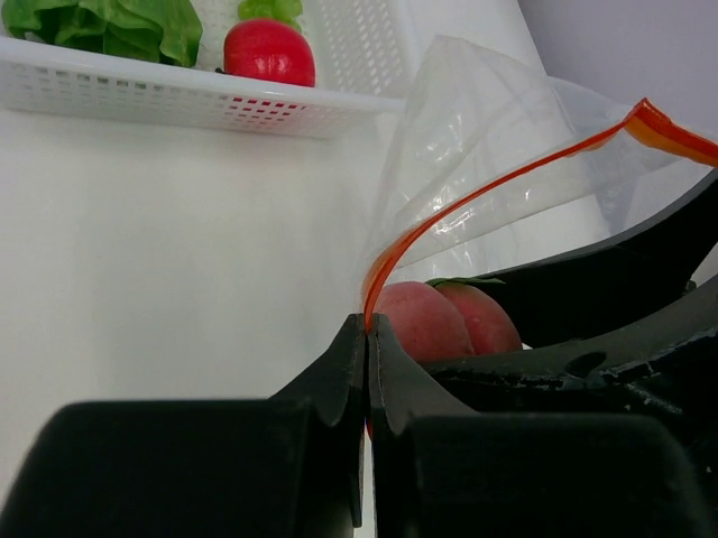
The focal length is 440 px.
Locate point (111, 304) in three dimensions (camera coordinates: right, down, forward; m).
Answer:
(-0.174, 0.024, 0.298)

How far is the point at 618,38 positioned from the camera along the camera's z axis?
2.056ft

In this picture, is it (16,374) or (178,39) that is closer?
(16,374)

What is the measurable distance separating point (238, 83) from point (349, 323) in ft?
0.698

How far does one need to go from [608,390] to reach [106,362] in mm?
297

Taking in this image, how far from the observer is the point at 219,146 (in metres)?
0.374

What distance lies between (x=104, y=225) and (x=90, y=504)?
33.1 cm

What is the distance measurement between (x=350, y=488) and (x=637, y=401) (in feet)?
0.212

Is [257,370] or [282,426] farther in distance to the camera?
[257,370]

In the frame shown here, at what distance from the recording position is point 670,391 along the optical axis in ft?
0.283

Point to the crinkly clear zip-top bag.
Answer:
(505, 135)

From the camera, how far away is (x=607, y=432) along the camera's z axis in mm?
33

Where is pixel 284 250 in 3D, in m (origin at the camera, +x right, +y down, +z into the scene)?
(-0.068, -0.016, 0.372)

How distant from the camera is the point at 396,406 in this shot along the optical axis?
7.7 centimetres

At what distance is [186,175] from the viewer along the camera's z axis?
0.353 metres

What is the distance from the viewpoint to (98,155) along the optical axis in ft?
1.065

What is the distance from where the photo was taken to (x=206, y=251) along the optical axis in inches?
13.40

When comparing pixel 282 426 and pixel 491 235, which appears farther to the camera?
pixel 491 235
